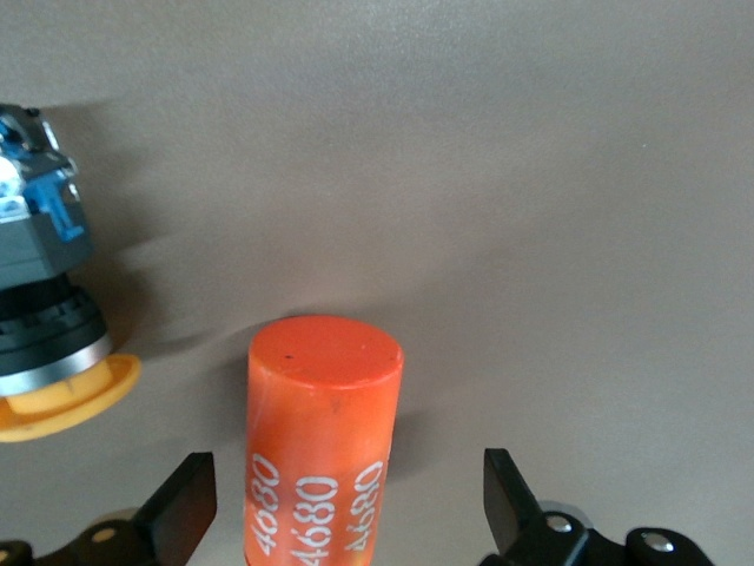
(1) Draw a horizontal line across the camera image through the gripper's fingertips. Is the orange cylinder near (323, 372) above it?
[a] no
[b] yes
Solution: b
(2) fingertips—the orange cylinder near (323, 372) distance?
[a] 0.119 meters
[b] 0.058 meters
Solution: b
